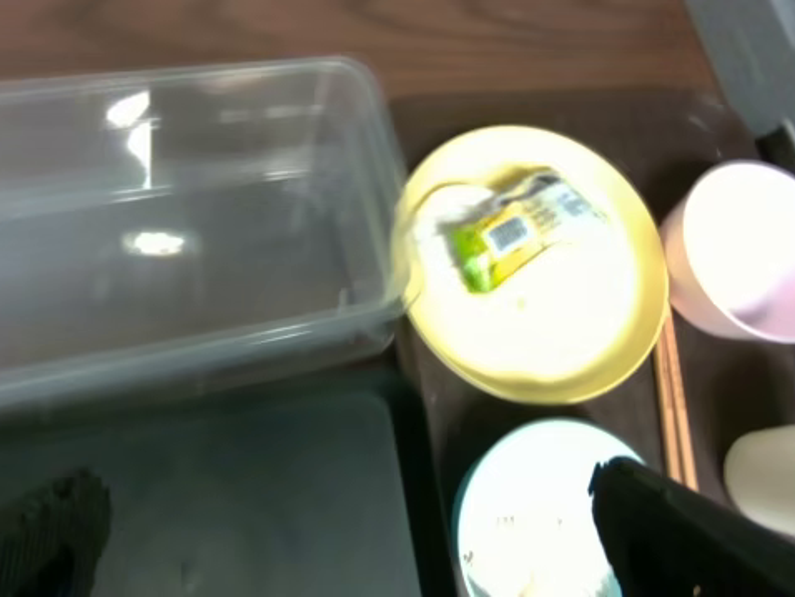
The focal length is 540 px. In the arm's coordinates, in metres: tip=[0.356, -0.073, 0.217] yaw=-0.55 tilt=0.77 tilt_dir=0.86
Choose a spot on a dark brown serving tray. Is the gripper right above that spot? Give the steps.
Dark brown serving tray: pixel (664, 132)
Spot straight below the gripper: (281, 471)
Offset right in the image ≈ 0.277 m
Offset up in the image ≈ 0.247 m
Image right, in the arm's axes = (cos(yaw), sin(yaw)) = (cos(-0.55), sin(-0.55)) = (0.853, -0.523)
Image up, in the arm's axes = (-sin(yaw), cos(yaw)) = (0.523, 0.853)
Move = offset right × image right + offset up × image up = 0.277 × (0.853, -0.523) + 0.247 × (0.523, 0.853) = (0.365, 0.066) m
New position = tip + move = (0.356, -0.073) + (0.365, 0.066) = (0.721, -0.007) m
Length of the move = √(0.365² + 0.066²) = 0.371 m
Lined up (within 0.02 m)? 0.371 ≥ 0.02, so no
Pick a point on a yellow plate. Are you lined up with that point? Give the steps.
Yellow plate: pixel (546, 340)
Spot straight below the gripper: (281, 471)
Offset right in the image ≈ 0.165 m
Offset up in the image ≈ 0.081 m
Image right, in the arm's axes = (cos(yaw), sin(yaw)) = (cos(-0.55), sin(-0.55)) = (0.853, -0.523)
Image up, in the arm's axes = (-sin(yaw), cos(yaw)) = (0.523, 0.853)
Move = offset right × image right + offset up × image up = 0.165 × (0.853, -0.523) + 0.081 × (0.523, 0.853) = (0.183, -0.017) m
New position = tip + move = (0.356, -0.073) + (0.183, -0.017) = (0.539, -0.090) m
Length of the move = √(0.183² + (-0.017)²) = 0.184 m
Lined up (within 0.02 m)? 0.184 ≥ 0.02, so no
